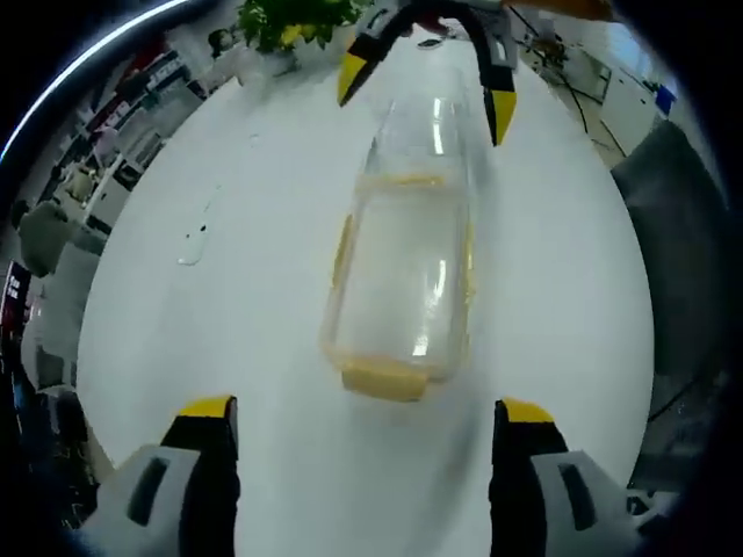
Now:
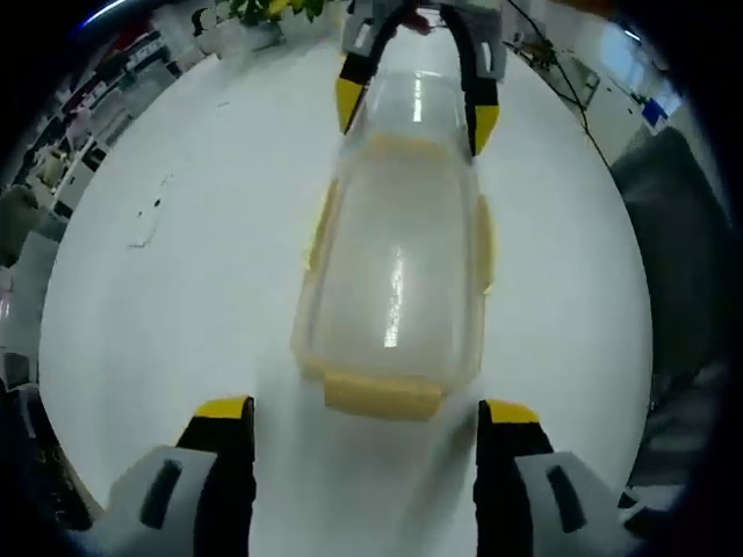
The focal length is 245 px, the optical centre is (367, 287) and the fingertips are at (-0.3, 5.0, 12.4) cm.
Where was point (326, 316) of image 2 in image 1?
[346, 319]
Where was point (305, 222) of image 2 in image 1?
[329, 250]
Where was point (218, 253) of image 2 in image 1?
[260, 273]
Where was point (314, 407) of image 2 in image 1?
[336, 395]
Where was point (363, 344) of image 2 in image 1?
[374, 342]
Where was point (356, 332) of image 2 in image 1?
[369, 333]
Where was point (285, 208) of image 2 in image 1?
[313, 236]
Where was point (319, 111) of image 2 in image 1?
[339, 138]
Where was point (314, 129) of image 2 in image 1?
[336, 155]
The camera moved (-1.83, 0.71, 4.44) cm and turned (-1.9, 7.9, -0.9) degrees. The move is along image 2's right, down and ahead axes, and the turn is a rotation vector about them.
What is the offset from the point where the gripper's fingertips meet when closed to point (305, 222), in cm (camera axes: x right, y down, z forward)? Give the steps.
In image 1: (329, 250)
Lens distortion: too large to triangulate
Estimated depth ≈ 16.8 cm
Right of the camera ≈ -4.4 cm
Down from the camera ≈ -4.7 cm
Offset = (right, down, depth) − fingertips = (-4.4, -4.7, 16.8) − (-0.3, 5.0, 12.4) = (-4.1, -9.7, 4.4) cm
If I closed now, would that point be between the fingertips? no
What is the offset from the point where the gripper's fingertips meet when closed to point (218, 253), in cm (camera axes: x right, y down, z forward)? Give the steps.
In image 1: (260, 273)
Lens distortion: too large to triangulate
Estimated depth ≈ 16.6 cm
Right of the camera ≈ -11.7 cm
Down from the camera ≈ -2.7 cm
Offset = (right, down, depth) − fingertips = (-11.7, -2.7, 16.6) − (-0.3, 5.0, 12.4) = (-11.4, -7.7, 4.2) cm
If I closed now, would that point be between the fingertips? no
